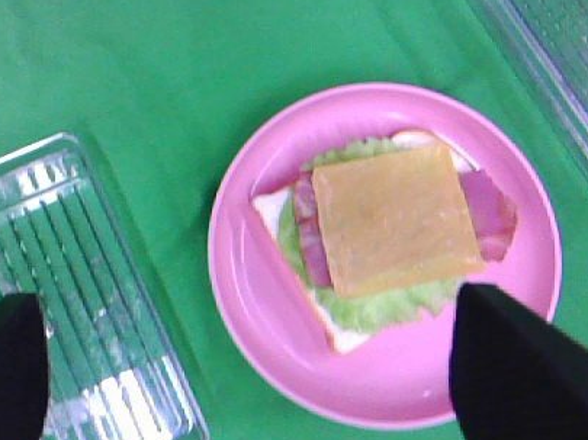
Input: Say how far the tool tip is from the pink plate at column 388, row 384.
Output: 0.340 meters
